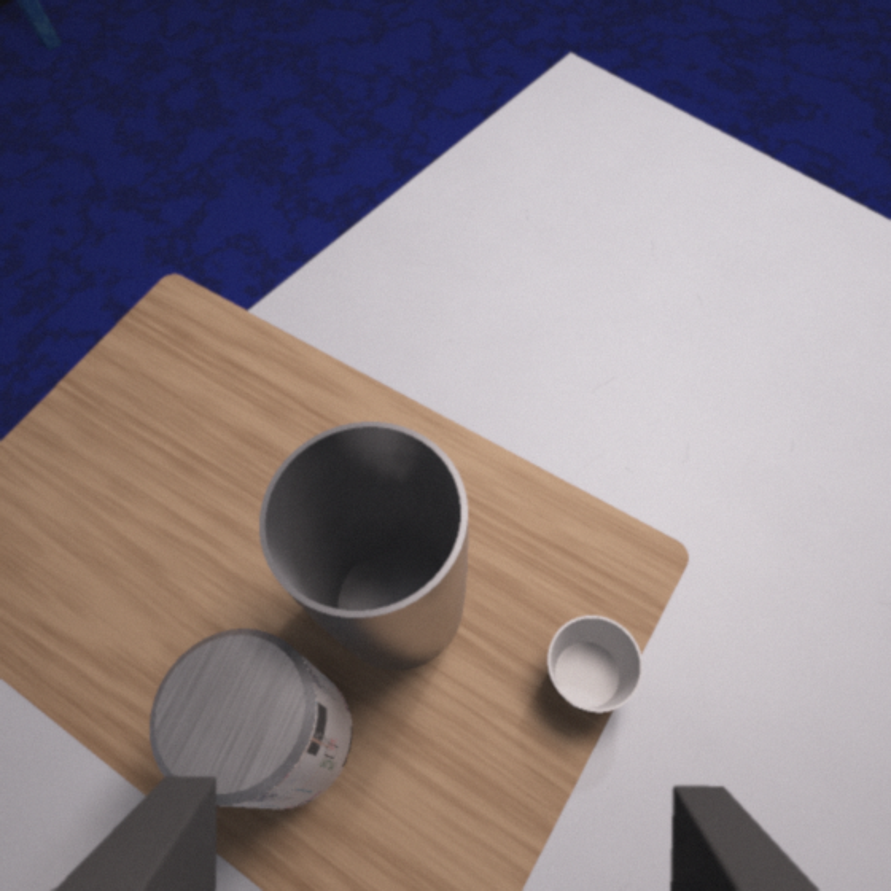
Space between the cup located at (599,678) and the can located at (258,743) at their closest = 11.2 centimetres
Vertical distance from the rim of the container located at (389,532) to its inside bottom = 14.8 centimetres
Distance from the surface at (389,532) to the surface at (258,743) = 15.9 centimetres
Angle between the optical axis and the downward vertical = 27°
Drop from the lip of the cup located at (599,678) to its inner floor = 3.5 centimetres
